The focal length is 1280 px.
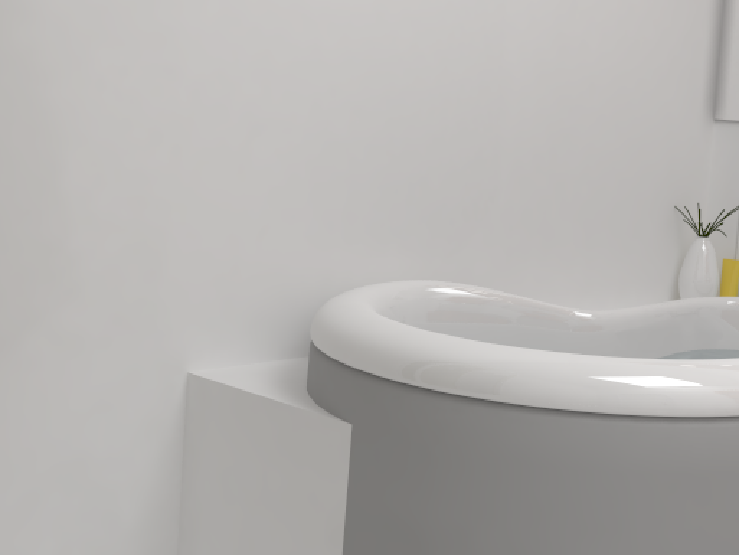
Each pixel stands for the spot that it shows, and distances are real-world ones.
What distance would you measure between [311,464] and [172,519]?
408mm

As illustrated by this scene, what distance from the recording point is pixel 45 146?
7.16ft

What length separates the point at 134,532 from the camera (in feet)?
7.99

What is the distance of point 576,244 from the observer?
3.27 m

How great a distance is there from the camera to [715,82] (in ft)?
11.9

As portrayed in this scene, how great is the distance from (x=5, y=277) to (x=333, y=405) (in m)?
0.58

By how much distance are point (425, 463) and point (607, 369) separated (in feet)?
1.06

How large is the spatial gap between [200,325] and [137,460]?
0.27 metres

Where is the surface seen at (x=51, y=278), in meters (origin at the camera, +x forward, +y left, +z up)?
(2.23, 0.54, 0.00)

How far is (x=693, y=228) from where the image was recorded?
357cm

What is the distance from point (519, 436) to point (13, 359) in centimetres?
87

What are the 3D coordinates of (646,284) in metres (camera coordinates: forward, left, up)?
(3.53, -0.77, -0.02)

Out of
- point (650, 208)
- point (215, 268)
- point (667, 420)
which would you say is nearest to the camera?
point (667, 420)

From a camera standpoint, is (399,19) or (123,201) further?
(399,19)

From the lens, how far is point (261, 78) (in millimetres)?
2478

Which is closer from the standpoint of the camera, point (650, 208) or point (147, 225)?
point (147, 225)

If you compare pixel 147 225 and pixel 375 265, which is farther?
pixel 375 265

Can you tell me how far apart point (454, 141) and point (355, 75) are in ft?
1.14

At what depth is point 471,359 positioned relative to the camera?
1.99m

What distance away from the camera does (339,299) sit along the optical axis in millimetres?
2415

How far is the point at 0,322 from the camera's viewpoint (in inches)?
85.7

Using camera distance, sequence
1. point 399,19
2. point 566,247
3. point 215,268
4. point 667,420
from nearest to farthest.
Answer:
1. point 667,420
2. point 215,268
3. point 399,19
4. point 566,247

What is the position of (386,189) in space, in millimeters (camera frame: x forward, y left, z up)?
(2761, -38, 190)
